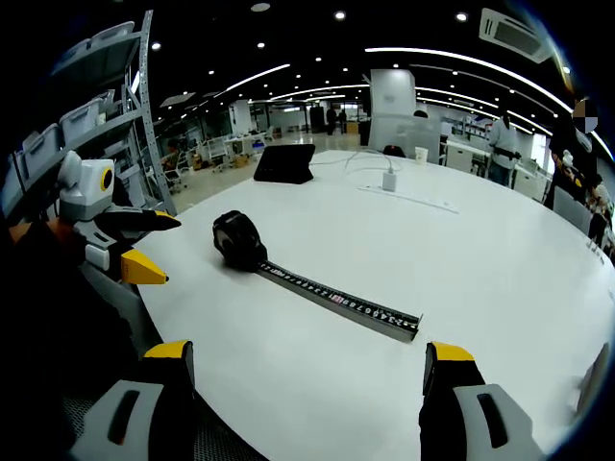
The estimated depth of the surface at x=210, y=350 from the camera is 19.8 cm.
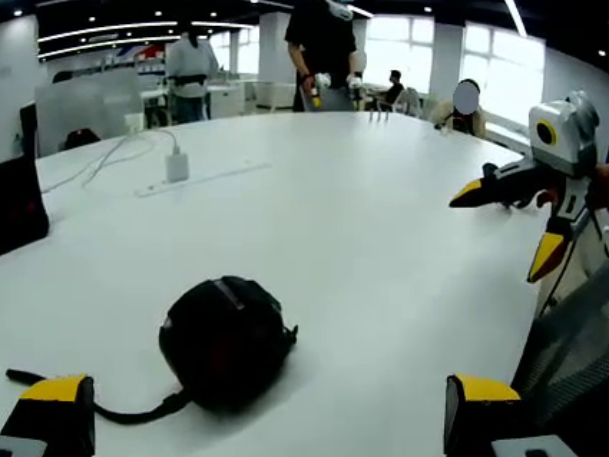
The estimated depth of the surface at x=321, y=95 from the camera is 159.1 cm.
